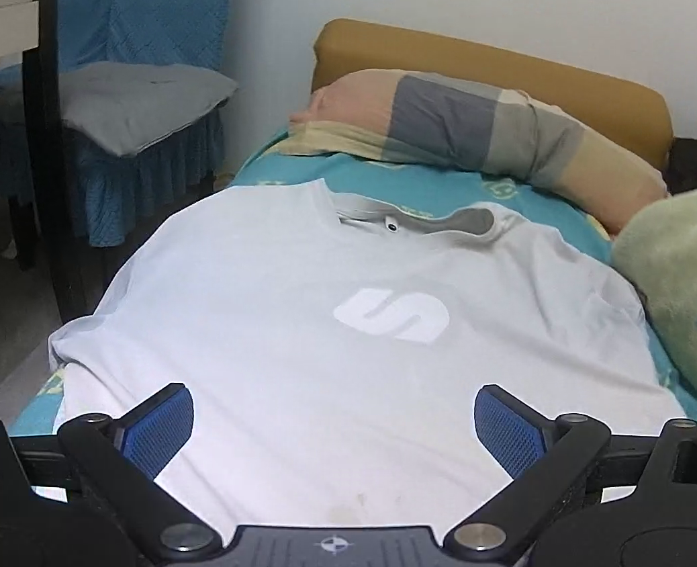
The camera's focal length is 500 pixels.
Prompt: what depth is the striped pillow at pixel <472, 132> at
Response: 0.756 metres

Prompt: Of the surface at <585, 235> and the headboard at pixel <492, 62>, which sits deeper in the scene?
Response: the headboard at pixel <492, 62>

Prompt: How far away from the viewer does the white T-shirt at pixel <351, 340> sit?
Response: 0.406 metres

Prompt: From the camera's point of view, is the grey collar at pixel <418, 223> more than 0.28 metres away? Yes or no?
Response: yes

